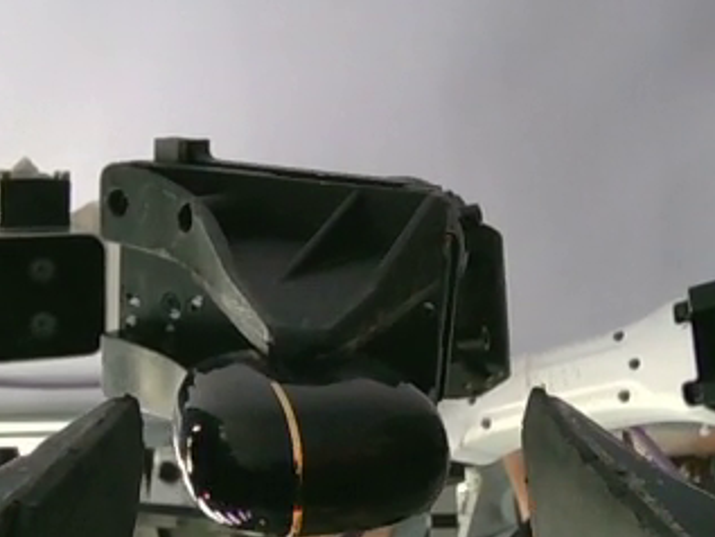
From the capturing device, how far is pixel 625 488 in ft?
0.329

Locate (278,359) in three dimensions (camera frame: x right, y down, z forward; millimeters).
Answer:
(-14, 16, 157)

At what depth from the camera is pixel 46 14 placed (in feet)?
2.401

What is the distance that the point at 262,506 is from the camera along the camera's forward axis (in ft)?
0.448

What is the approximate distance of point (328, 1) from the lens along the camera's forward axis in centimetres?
71.3

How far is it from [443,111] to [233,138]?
0.598ft

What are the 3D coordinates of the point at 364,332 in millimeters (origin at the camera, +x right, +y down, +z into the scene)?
(1, 13, 175)

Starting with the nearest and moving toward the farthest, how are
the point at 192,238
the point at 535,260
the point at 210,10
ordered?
the point at 192,238, the point at 210,10, the point at 535,260

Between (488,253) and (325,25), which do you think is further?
(325,25)

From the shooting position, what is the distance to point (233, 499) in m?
0.137

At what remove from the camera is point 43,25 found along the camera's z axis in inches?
28.97

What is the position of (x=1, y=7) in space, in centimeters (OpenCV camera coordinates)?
(-29.4, -21.5, 73.1)

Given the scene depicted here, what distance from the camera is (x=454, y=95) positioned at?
74.4 cm

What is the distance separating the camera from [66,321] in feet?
0.941

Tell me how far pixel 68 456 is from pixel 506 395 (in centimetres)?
46.3

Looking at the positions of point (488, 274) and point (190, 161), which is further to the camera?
point (488, 274)

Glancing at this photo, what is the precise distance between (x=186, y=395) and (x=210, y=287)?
0.189ft

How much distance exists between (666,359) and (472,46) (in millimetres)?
343

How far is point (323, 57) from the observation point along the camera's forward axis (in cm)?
73.5

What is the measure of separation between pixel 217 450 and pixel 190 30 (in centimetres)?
64.4

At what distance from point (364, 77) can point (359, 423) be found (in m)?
0.628

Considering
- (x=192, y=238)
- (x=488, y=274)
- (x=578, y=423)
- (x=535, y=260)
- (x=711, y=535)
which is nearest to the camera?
(x=711, y=535)

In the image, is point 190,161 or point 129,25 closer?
point 190,161
